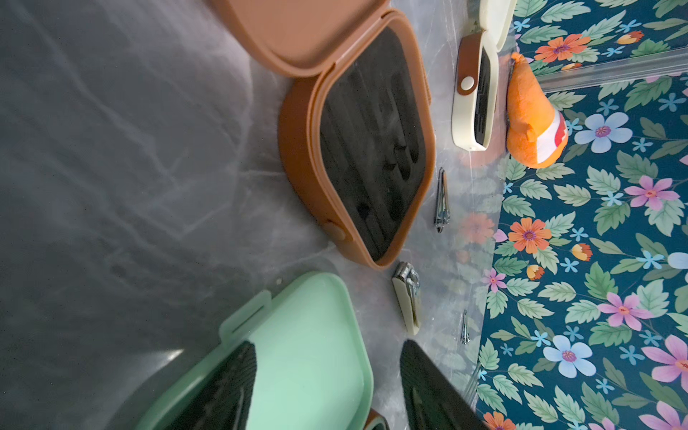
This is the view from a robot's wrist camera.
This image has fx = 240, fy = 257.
remaining gripper advance to the brown case seen at x=297, y=149?
A: 9 cm
B: 5 cm
C: 3 cm
D: 2 cm

C

remaining gripper advance to the cream case seen at x=473, y=94?
A: 59 cm
B: 20 cm
C: 35 cm

B

remaining gripper advance to the cream-handled clipper seen at x=407, y=301?
A: 3 cm
B: 5 cm
C: 9 cm

C

remaining gripper advance to the mint lid seen at x=309, y=334?
A: 4 cm
B: 6 cm
C: 2 cm

C

remaining gripper advance to the silver clipper seen at x=442, y=201?
A: 17 cm
B: 9 cm

A

Where is the cream-handled clipper seen at x=407, y=301 left-right relative to the gripper fingers, and how far?
A: right 6 cm
B: left 6 cm

A

How far do the fingertips need to slide left or right to match up with the cream case seen at x=473, y=94?
A: left 14 cm
B: right 14 cm

B

